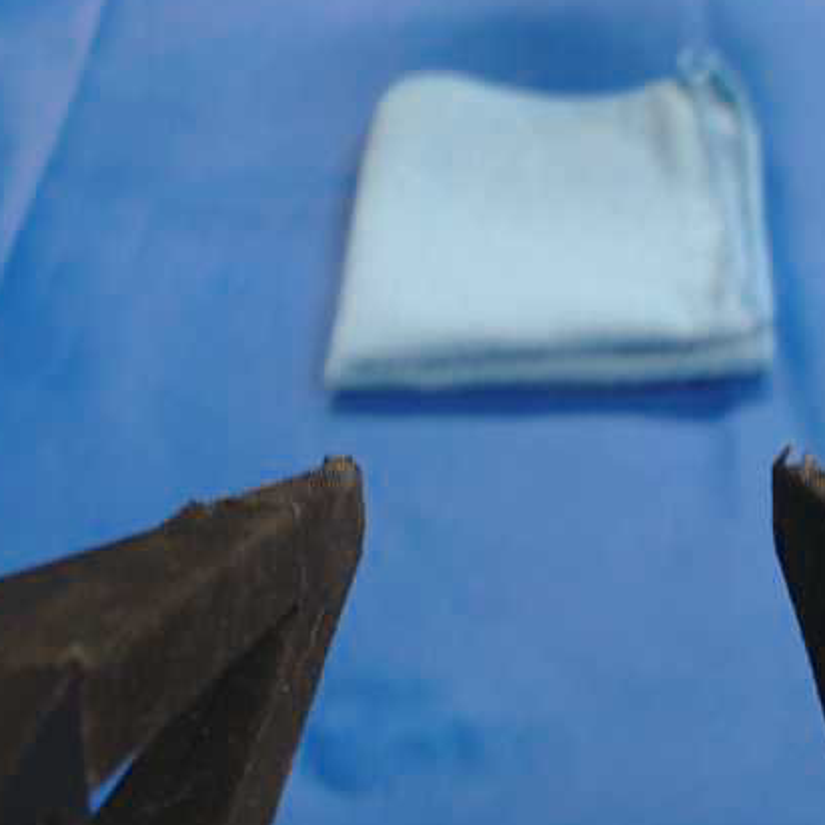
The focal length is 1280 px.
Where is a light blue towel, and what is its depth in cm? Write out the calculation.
Pixel: (551, 233)
Edges: (347, 235), (764, 220)
Size in the image = √((764 - 347)² + (235 - 220)²) = 417 px
Real size ≈ 14.7 cm
Depth = focal length × real size / size in the image = 1280 × 14.7 / 417 = 45.1 cm
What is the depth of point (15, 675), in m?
0.092
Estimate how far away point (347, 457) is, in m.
0.406
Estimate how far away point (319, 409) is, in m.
0.418
